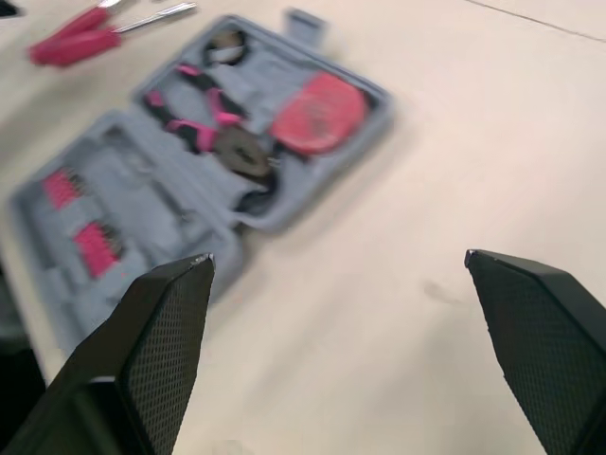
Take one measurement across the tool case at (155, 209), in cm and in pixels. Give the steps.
Physical size ~ 24.9 cm
Edge pixels: (45, 305), (329, 61)
Size in the image = sqrt((329 - 45)**2 + (305 - 61)**2) = 374 px
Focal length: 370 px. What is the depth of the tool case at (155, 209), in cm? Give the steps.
Distance = focal length * physical size / size in the image = 370 * 24.9 / 374 = 24.6 cm
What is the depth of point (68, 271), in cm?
24.7
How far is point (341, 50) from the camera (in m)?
0.291
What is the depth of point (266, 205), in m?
0.229
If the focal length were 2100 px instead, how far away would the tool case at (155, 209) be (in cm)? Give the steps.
Distance = focal length * physical size / size in the image = 2100 * 24.9 / 374 = 139.8 cm
